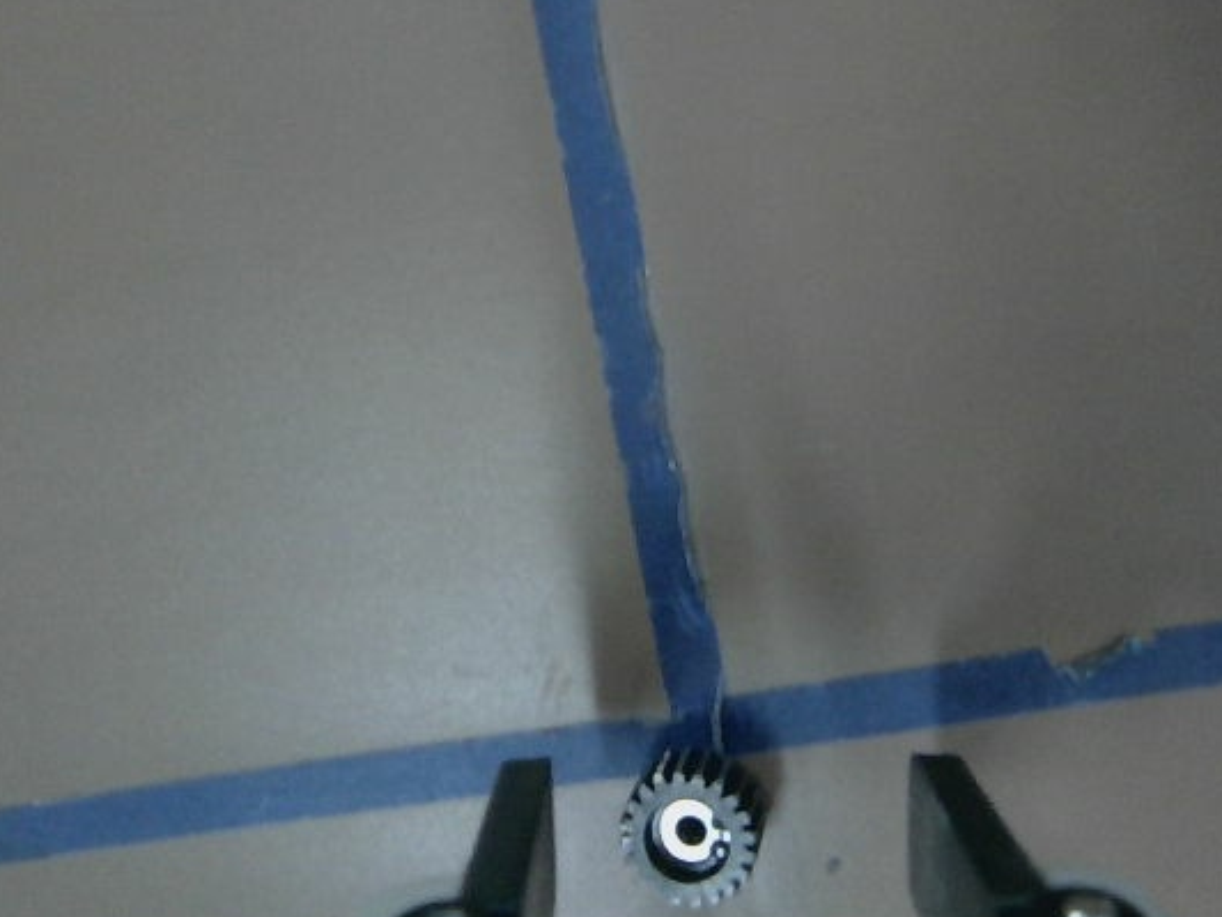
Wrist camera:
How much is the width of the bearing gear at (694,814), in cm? About 2.2 cm.
